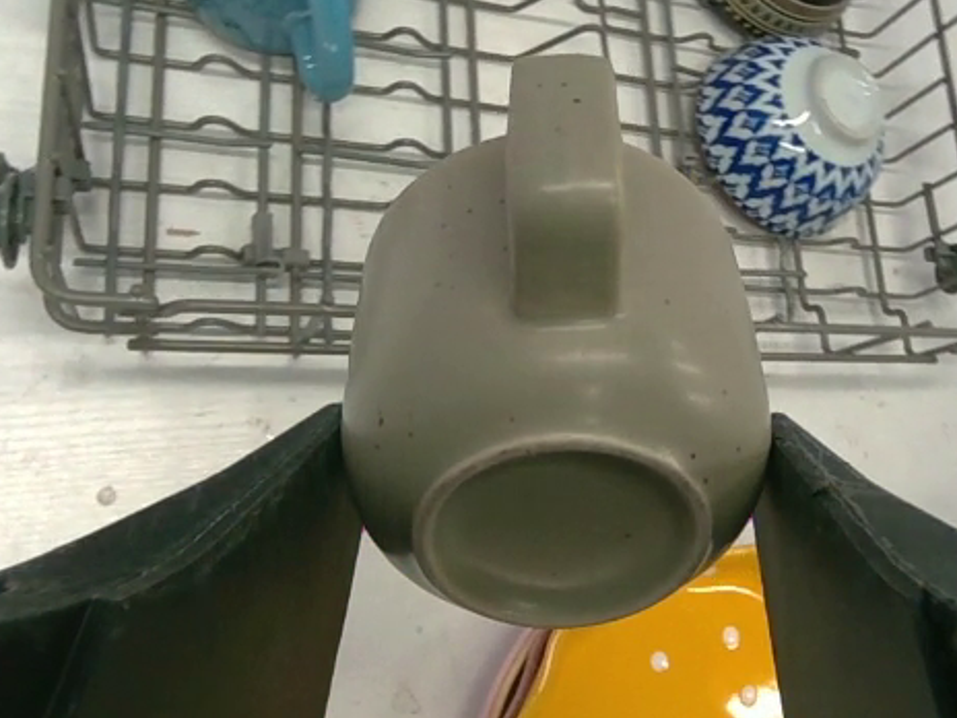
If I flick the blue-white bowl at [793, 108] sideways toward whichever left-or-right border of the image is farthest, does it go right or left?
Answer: Left
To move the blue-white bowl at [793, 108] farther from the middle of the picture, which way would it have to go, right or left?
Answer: Right
